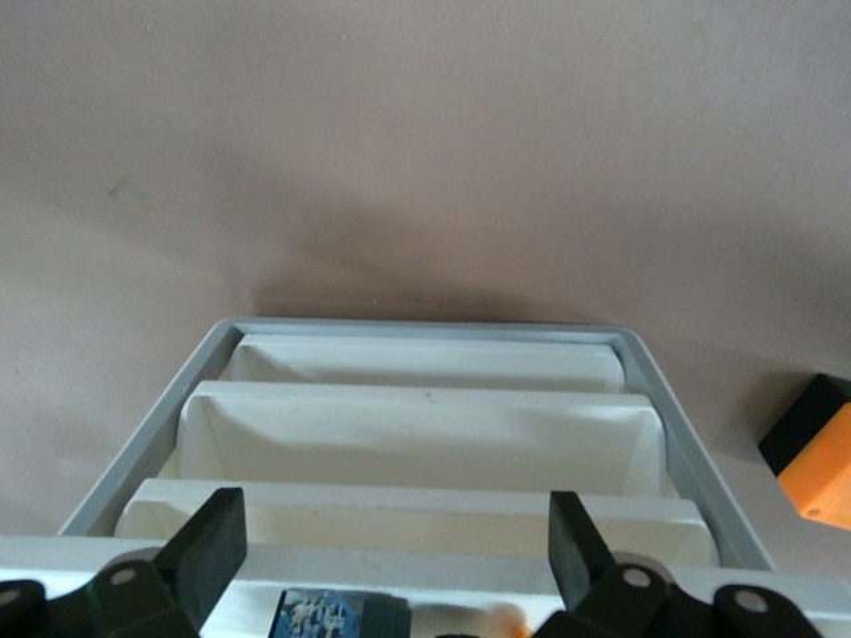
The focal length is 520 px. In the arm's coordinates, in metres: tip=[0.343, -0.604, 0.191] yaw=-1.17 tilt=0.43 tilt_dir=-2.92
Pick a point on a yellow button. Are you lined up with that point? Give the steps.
Yellow button: at (499, 620)
Spot straight below the gripper: (436, 269)
Gap right in the image ≈ 0.034 m
Gap up in the image ≈ -0.037 m
Image right, in the arm's axes = (cos(yaw), sin(yaw)) = (cos(-1.17), sin(-1.17)) = (0.390, -0.921)
Image up, in the arm's axes = (-sin(yaw), cos(yaw)) = (0.921, 0.390)
Move = gap right × image right + gap up × image up = 0.034 × (0.390, -0.921) + (-0.037) × (0.921, 0.390) = (-0.021, -0.046) m
Goal = tip + move = (0.343, -0.604) + (-0.021, -0.046) = (0.322, -0.650) m
Distance to move = √((-0.021)² + (-0.046)²) = 0.051 m
Lined up (within 0.02 m)? 0.051 ≥ 0.02, so no
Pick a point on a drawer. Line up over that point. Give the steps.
Drawer: at (399, 569)
Spot straight below the gripper: (436, 269)
Gap right in the image ≈ 0.000 m
Gap up in the image ≈ -0.023 m
Image right, in the arm's axes = (cos(yaw), sin(yaw)) = (cos(-1.17), sin(-1.17)) = (0.390, -0.921)
Image up, in the arm's axes = (-sin(yaw), cos(yaw)) = (0.921, 0.390)
Move = gap right × image right + gap up × image up = 0.000 × (0.390, -0.921) + (-0.023) × (0.921, 0.390) = (-0.021, -0.009) m
Goal = tip + move = (0.343, -0.604) + (-0.021, -0.009) = (0.322, -0.613) m
Distance to move = √((-0.021)² + (-0.009)²) = 0.023 m
Lined up already (within 0.02 m)? 0.023 ≥ 0.02, so no
